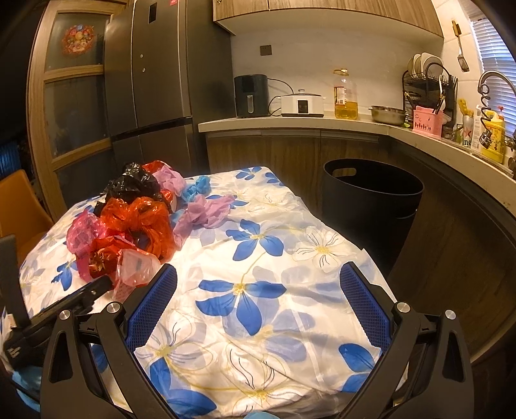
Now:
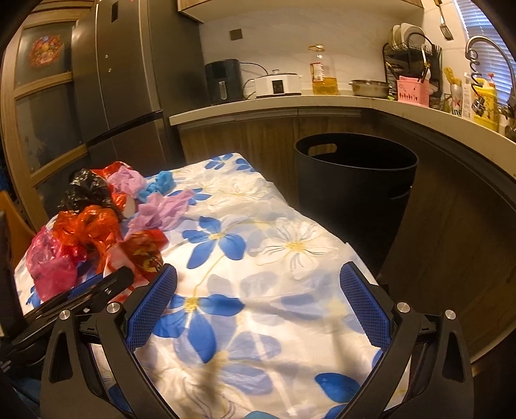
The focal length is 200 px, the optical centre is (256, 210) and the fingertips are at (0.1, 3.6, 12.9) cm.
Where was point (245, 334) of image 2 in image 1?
[286, 311]
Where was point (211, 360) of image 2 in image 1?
[257, 332]
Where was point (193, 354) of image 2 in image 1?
[241, 328]
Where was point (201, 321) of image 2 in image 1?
[248, 302]
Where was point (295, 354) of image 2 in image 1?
[325, 327]
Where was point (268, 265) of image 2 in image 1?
[302, 261]
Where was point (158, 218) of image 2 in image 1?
[204, 216]
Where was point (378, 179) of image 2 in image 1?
[389, 201]
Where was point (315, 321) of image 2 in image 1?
[339, 303]
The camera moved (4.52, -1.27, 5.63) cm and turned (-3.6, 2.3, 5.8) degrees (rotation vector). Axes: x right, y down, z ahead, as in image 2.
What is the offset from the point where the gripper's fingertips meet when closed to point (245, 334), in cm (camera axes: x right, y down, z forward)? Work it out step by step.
In image 1: (286, 311)
Lens distortion: too large to triangulate
Depth ≈ 15.0 cm
Right of the camera ≈ -1.0 cm
Down from the camera ≈ 10.8 cm
Offset = (right, down, depth) − fingertips = (-1.0, 10.8, 15.0) − (0.1, 3.6, 12.9) = (-1.1, 7.2, 2.1) cm
If I closed now, would that point be between the fingertips? no
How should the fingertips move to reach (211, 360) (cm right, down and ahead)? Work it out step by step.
In image 1: (257, 332)
Lens distortion: too large to triangulate
Depth ≈ 13.4 cm
Right of the camera ≈ -3.9 cm
Down from the camera ≈ 12.9 cm
Offset = (right, down, depth) − fingertips = (-3.9, 12.9, 13.4) − (0.1, 3.6, 12.9) = (-4.0, 9.3, 0.5) cm
If I closed now, would that point be between the fingertips? no
